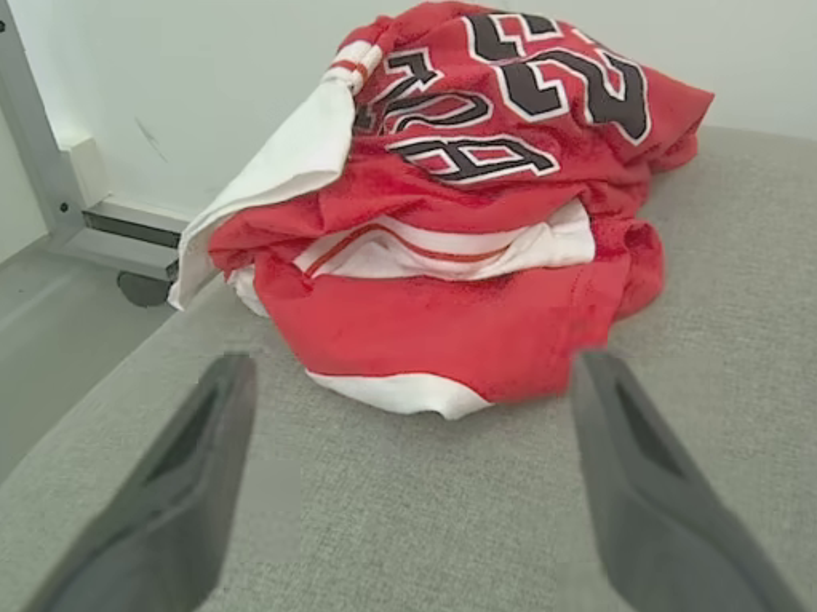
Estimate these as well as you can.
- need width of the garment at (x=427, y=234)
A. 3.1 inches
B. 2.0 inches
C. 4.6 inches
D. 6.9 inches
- D.
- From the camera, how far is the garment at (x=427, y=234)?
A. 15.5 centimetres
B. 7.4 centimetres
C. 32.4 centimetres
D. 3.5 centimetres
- C.
